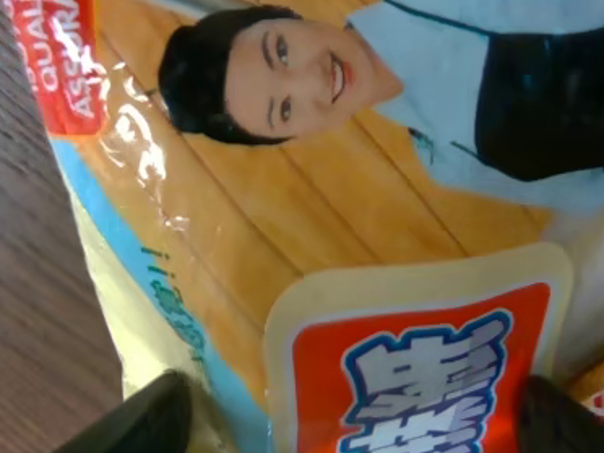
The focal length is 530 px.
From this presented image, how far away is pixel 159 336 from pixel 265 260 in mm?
24

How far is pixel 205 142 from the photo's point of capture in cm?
7.1

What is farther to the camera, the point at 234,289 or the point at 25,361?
the point at 25,361

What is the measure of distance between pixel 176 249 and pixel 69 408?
6.9 cm

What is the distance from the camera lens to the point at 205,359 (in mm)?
81

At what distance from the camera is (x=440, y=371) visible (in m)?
0.081

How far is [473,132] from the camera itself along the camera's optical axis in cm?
7.1

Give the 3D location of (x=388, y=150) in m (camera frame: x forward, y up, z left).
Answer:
(0.071, 0.010, -0.012)

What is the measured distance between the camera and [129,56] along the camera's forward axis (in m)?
0.070

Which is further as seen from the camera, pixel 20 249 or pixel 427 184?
pixel 20 249

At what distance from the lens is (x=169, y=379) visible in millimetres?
87

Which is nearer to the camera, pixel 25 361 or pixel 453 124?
pixel 453 124

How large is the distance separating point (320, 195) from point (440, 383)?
1.44 inches

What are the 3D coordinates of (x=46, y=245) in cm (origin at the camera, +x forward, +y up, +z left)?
(11.4, -0.4, 5.3)

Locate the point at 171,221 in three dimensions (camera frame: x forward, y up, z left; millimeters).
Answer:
(74, 1, 18)

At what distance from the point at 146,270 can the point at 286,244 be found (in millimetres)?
22

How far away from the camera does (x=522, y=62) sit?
69 mm

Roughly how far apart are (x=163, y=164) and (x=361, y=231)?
0.028 metres

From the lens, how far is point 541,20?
2.65 inches

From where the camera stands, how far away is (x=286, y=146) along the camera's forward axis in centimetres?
7.1

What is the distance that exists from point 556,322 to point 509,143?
3.1 centimetres
